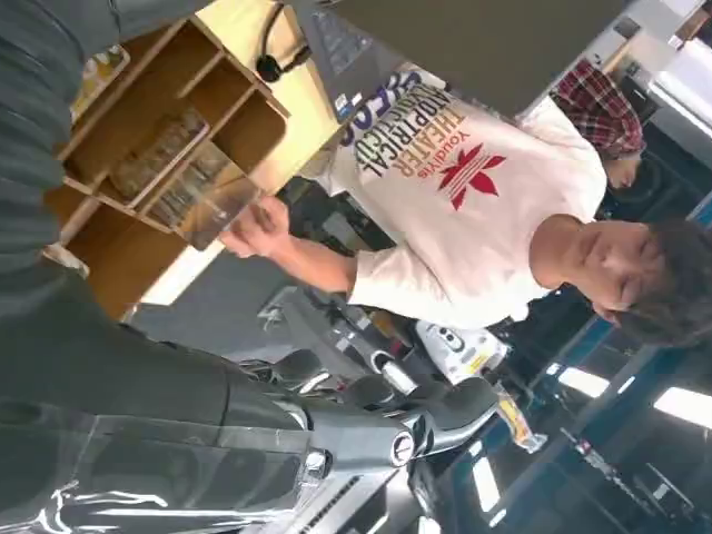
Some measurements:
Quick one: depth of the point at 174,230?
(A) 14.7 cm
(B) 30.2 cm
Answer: (B)
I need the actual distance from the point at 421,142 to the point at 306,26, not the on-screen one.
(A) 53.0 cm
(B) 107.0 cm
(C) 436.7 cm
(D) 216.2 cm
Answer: (A)
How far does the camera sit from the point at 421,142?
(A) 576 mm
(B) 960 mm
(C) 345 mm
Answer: (B)
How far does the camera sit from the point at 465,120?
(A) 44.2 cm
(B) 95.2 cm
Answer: (B)
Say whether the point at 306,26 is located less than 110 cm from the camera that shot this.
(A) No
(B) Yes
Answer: (B)
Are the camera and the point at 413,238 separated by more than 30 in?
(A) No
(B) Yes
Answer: (B)
